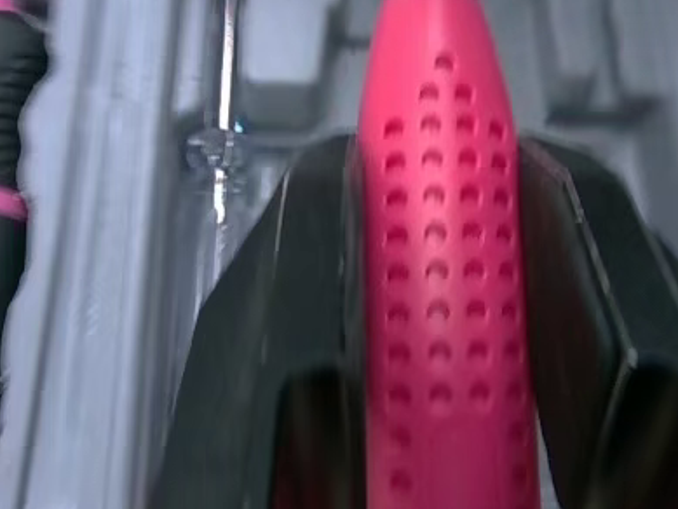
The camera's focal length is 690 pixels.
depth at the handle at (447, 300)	7.8 cm
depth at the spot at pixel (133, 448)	11.3 cm
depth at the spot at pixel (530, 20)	16.4 cm
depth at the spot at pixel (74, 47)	13.4 cm
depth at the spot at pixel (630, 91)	15.1 cm
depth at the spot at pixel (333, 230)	6.7 cm
